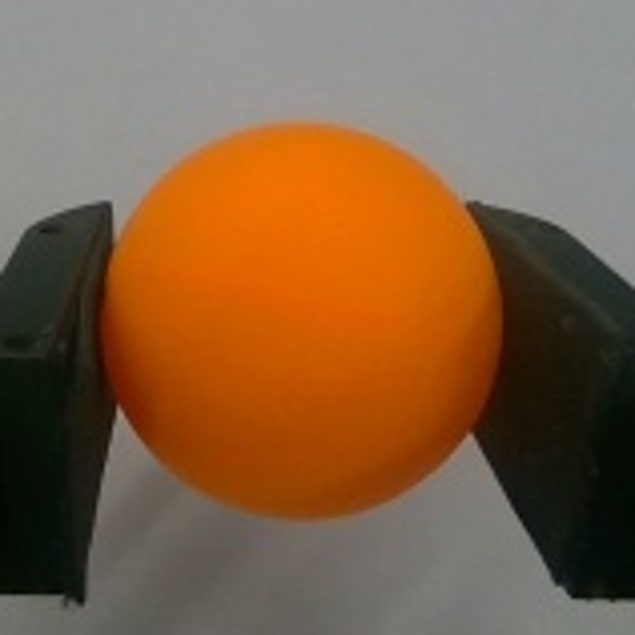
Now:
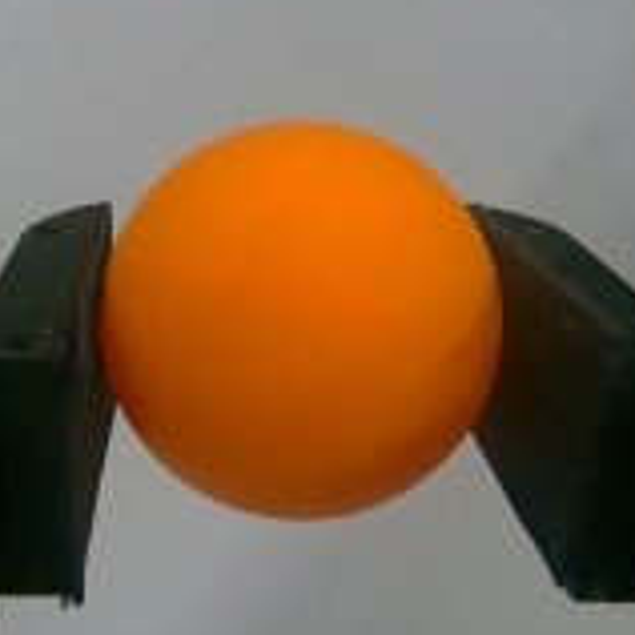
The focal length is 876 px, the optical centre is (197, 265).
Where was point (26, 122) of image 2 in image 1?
out of view
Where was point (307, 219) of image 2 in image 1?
moved
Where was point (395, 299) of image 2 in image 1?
moved
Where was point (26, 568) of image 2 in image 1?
on the gripper
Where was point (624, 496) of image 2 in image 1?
on the gripper
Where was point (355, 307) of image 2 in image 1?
moved
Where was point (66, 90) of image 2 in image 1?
out of view
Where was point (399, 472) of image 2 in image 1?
on the gripper
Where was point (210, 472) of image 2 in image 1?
on the gripper
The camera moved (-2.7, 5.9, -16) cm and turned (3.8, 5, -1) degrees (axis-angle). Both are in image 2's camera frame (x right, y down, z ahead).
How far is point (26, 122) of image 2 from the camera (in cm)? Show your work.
Same point in image 1: out of view, so can't triangulate
Depth by eye ~ 30.0 cm
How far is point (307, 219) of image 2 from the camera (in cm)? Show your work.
Same point in image 1: it moved, so can't triangulate
Depth by eye ~ 8.5 cm
